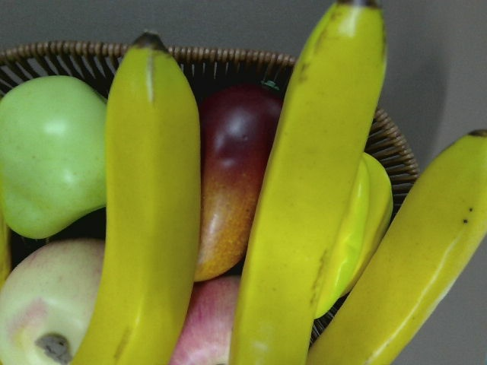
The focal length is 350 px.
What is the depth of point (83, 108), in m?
0.158
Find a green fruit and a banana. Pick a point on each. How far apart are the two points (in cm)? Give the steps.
Green fruit: at (51, 114), depth ≈ 15.1 cm
Banana: at (153, 123), depth ≈ 13.5 cm
Offset in the image plane ≈ 4.9 cm
Depth offset = 15.1 - 13.5 = 1.6 cm
Distance = √(offset in the image plane² + depth offset²) = √(4.9² + 1.6²) = 5.2 cm
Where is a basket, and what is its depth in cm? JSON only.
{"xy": [211, 68], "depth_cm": 18.4}
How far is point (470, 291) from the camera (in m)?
0.267
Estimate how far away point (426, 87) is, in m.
0.230
